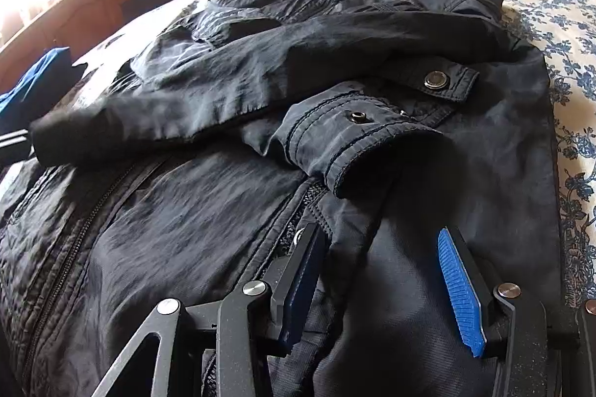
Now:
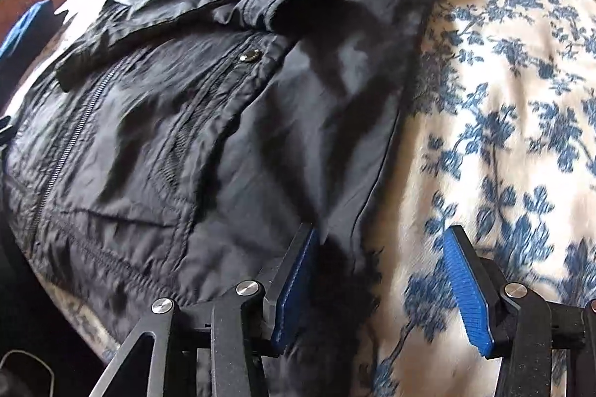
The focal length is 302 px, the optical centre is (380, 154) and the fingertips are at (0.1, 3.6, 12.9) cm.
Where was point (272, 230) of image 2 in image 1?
out of view
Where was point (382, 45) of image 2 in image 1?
[513, 214]
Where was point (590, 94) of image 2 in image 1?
out of view
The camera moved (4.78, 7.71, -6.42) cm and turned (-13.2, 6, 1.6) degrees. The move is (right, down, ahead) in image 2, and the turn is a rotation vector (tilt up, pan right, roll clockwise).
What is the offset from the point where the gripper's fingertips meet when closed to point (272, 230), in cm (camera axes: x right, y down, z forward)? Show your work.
Match in image 1: out of view, so can't triangulate
Depth by eye ~ 12.3 cm
Right of the camera ~ -4.7 cm
Down from the camera ~ 3.3 cm
From the fingertips = (right, down, depth) - fingertips = (-4.7, 3.3, 12.3) - (0.1, 3.6, 12.9) = (-4.8, -0.3, -0.6) cm
Between the fingers? maybe
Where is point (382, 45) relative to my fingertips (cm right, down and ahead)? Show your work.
Match in image 1: (513, 214)
Lens distortion: too large to triangulate
Depth by eye ~ 19.9 cm
Right of the camera ~ 0.1 cm
Down from the camera ~ -7.5 cm
From the fingertips = (right, down, depth) - fingertips = (0.1, -7.5, 19.9) - (0.1, 3.6, 12.9) = (0.0, -11.1, 7.0) cm
Between the fingers? no
